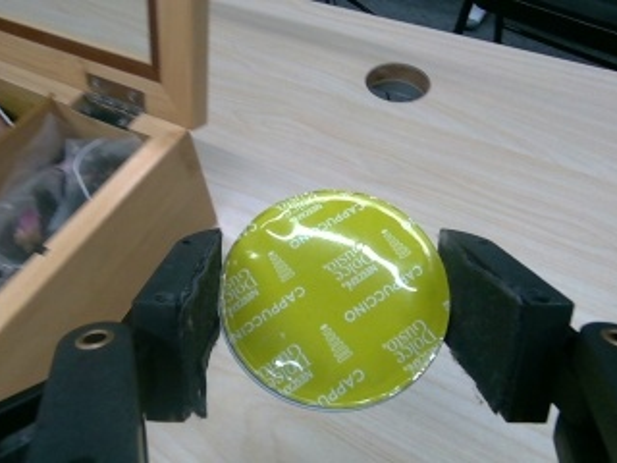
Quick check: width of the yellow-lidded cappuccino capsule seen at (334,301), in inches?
1.8 in

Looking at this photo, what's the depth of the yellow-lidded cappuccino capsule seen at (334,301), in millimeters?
82 mm

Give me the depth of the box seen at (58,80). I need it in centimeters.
22.2 cm

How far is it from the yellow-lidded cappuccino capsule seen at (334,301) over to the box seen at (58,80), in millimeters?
214 mm

